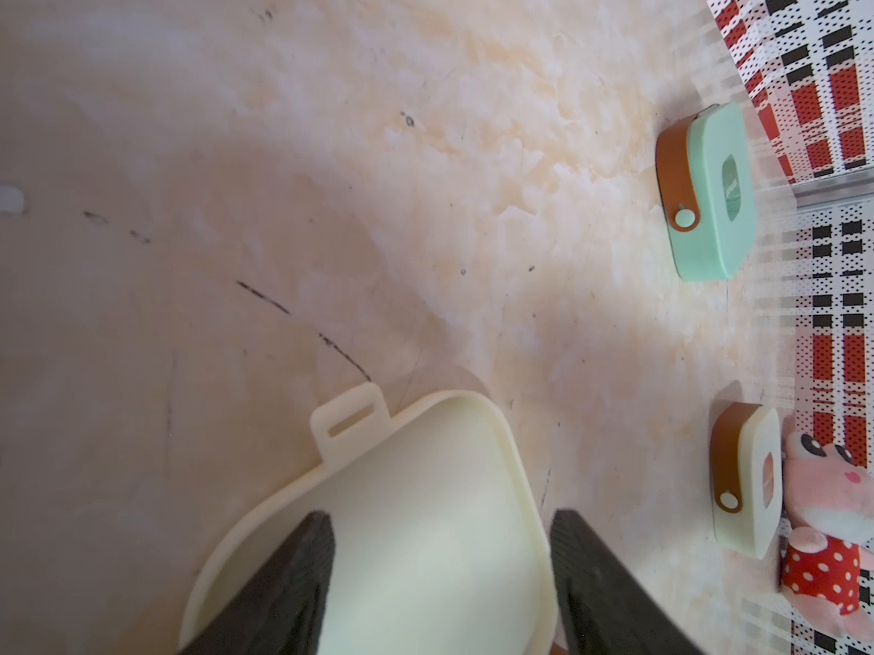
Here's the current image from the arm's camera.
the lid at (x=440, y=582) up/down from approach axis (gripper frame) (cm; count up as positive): -4.1
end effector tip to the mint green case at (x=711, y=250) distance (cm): 25.1
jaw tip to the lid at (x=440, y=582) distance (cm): 4.2
